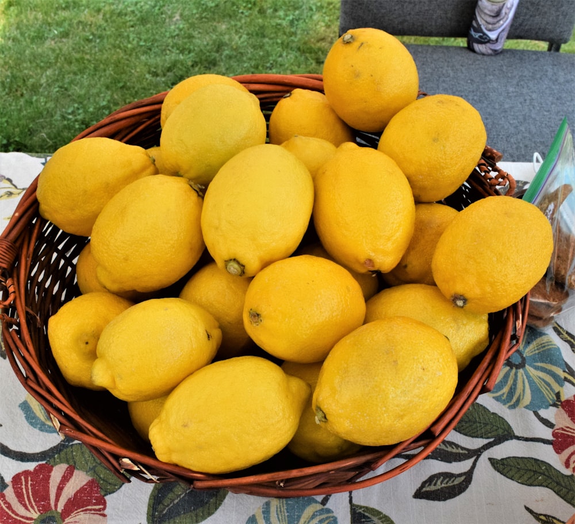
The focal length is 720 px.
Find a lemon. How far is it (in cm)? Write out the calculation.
Position in the image: (229, 415)
Endpoints: (152, 445), (308, 385)
Apparent size = √((308 − 152)² + (445 − 385)²) = 167 px
True size ≈ 9.2 cm
Distance = focal length × true size / apparent size = 720 × 9.2 / 167 = 39.7 cm
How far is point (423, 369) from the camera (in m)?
0.383
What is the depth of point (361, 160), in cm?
45.3
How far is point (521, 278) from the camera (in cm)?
42.1
